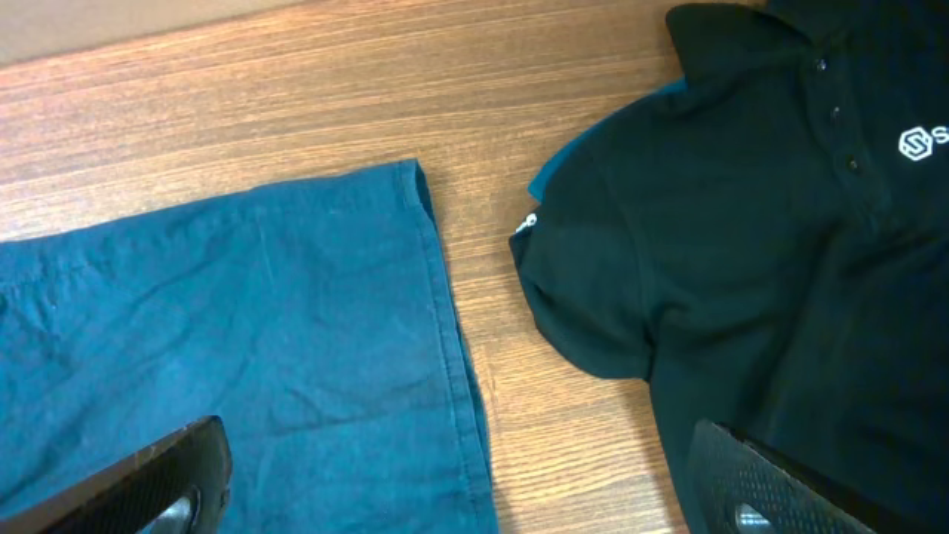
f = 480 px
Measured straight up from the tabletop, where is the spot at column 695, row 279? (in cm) 2 centimetres
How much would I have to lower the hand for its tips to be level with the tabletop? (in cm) 22 centimetres
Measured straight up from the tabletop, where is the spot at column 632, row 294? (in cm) 2 centimetres
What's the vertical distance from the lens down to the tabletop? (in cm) 32 centimetres
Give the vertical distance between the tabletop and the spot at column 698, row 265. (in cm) 2 centimetres
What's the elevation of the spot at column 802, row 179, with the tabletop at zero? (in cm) 2 centimetres
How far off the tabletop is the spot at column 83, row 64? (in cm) 0 centimetres
